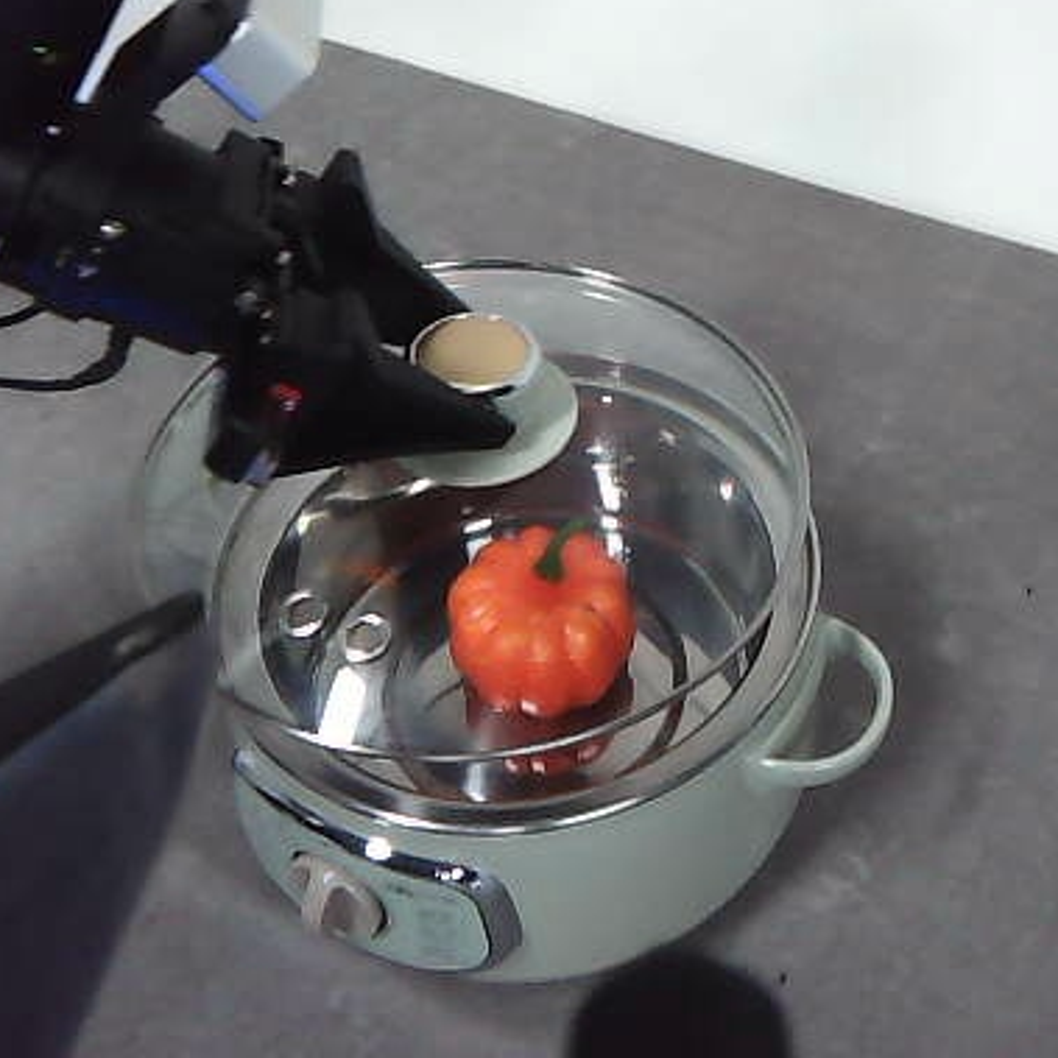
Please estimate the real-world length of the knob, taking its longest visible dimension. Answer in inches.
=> ~1.4 inches.
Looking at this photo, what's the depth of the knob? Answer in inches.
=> ~17.2 inches.
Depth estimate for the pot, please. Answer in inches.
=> ~16.2 inches.
